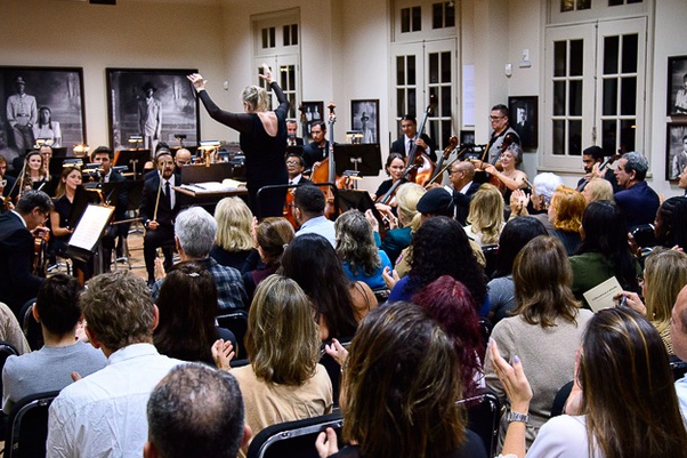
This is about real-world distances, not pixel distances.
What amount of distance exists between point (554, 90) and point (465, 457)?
8934 millimetres

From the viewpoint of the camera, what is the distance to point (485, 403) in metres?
2.47

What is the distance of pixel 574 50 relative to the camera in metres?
9.75

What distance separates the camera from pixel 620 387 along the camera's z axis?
184 centimetres

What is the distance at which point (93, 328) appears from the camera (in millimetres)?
2622

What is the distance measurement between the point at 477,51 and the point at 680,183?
15.1 feet

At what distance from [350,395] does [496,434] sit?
988mm

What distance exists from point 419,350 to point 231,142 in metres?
15.3

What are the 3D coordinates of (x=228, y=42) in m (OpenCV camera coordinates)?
(-2.31, -3.76, 16.27)

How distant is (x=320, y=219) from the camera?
508cm

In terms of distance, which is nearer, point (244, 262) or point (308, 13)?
point (244, 262)

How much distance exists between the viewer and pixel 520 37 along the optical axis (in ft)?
33.8

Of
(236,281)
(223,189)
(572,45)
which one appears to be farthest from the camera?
(572,45)

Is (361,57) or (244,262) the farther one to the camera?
(361,57)

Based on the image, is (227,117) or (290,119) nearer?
(227,117)

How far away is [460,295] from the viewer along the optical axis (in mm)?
2813

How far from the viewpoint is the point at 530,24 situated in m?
10.1

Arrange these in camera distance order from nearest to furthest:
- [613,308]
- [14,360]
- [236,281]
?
[613,308] < [14,360] < [236,281]

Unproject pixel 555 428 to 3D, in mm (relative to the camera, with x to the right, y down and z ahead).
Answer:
(486, 458, 1836)

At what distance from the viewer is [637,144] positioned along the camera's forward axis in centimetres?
909

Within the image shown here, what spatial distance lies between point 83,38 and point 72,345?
1334 cm

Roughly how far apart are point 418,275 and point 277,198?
3.16 m

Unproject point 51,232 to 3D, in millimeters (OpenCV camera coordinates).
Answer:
(-2557, 30, 7115)
